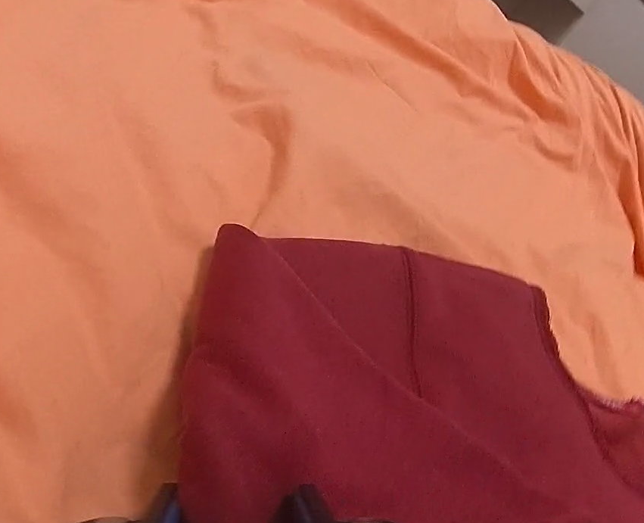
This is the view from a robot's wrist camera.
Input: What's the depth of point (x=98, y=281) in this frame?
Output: 7.1in.
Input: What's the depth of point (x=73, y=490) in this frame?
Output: 5.1in.
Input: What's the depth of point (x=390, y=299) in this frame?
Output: 10.1in.
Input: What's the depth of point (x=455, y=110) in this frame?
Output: 22.3in.
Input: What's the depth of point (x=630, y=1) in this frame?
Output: 53.3in.
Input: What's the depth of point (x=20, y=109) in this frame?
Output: 8.1in.
